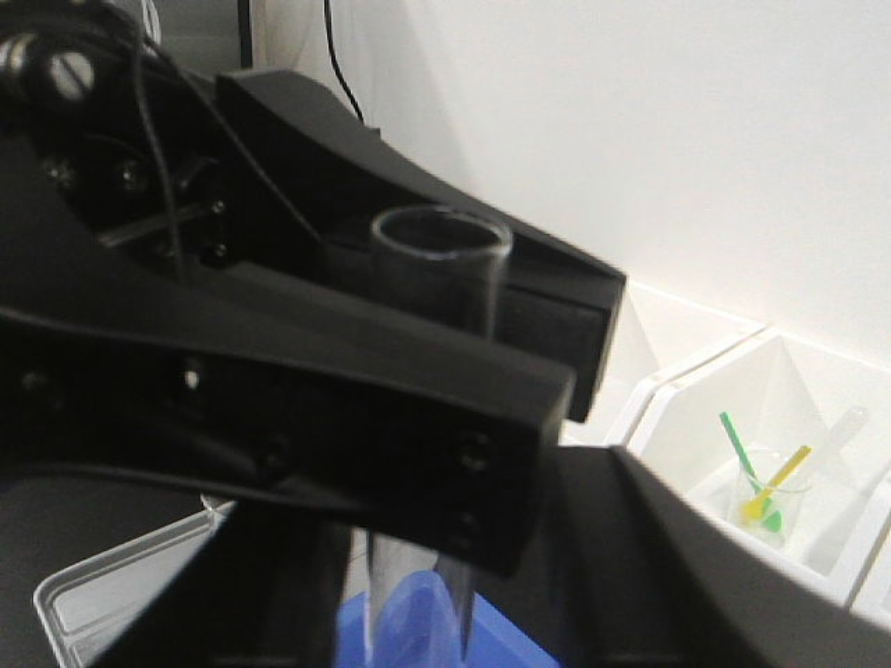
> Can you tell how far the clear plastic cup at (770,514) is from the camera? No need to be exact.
Approximately 20 inches.
